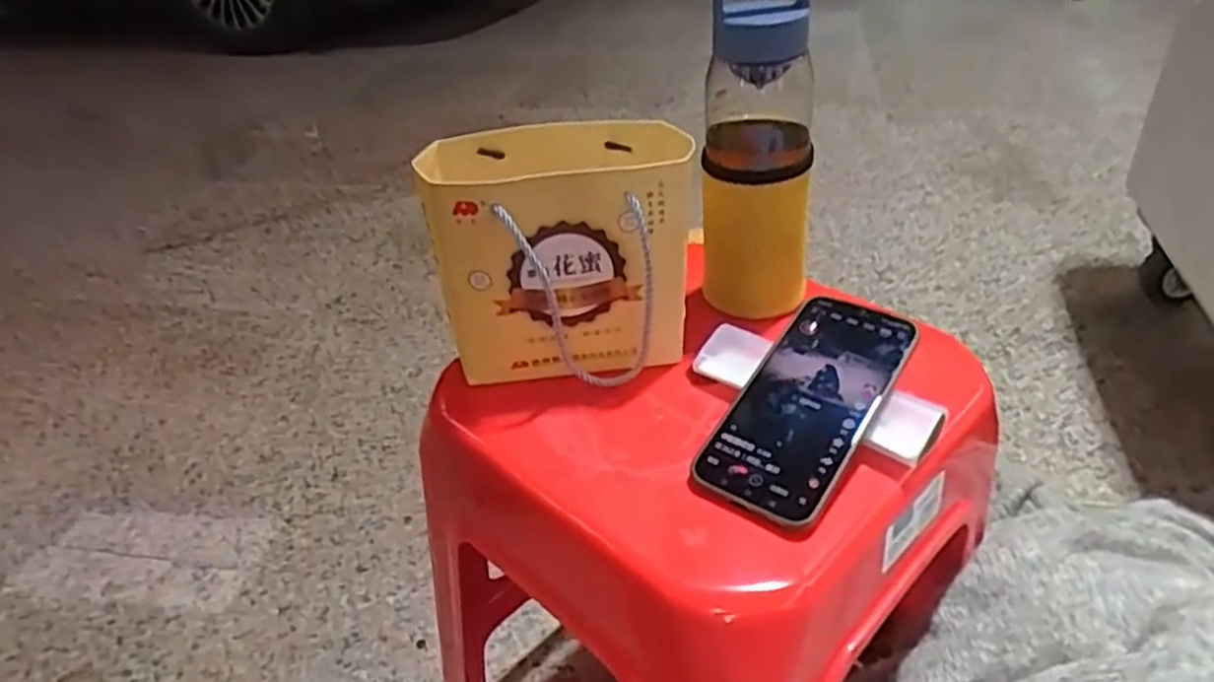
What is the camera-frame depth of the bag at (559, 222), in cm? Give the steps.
Opposite edges: (411, 163), (694, 163)
Real size parallel to the image plane ~ 19.2 cm
Size in pixels = 694 - 411 = 283 px
Focal length ~ 760 px
Distance = focal length * real size / size in pixels = 760 * 19.2 / 283 = 51.6 cm
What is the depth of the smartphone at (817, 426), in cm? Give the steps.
Opposite edges: (863, 306), (746, 508)
Real size parallel to the image plane ~ 14.1 cm
Size in pixels = sqrt((863 - 746)**2 + (508 - 306)**2) = 233 px
Distance = focal length * real size / size in pixels = 760 * 14.1 / 233 = 46.0 cm
